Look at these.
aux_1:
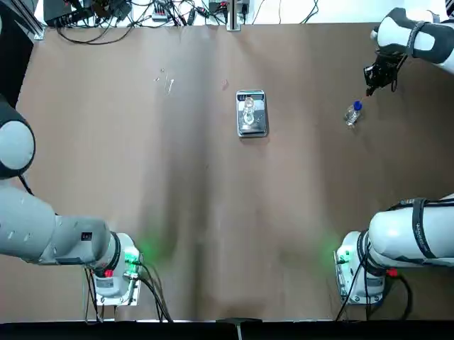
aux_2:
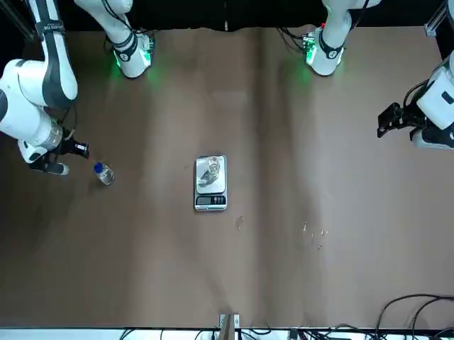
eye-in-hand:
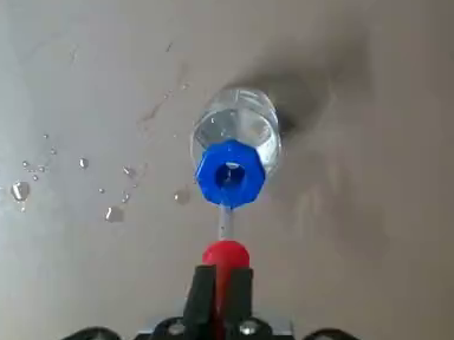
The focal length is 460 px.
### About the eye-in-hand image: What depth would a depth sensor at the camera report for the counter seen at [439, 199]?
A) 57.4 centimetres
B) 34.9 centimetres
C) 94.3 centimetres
B

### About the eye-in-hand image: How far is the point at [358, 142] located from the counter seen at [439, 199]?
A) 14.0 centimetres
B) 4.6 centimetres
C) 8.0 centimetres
C

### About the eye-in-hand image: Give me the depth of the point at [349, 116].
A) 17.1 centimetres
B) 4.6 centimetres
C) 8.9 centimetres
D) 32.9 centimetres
D

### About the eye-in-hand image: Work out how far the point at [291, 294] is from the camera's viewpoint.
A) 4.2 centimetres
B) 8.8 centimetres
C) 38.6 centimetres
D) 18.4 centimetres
C

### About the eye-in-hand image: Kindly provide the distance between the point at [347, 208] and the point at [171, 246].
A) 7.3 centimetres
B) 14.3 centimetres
B

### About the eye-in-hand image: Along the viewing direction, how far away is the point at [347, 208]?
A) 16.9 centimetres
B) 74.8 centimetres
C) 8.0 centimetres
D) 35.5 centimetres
D

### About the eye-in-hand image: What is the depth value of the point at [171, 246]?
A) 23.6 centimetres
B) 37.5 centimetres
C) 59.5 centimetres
B

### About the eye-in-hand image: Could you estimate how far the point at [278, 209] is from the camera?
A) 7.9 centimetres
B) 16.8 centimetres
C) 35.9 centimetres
C

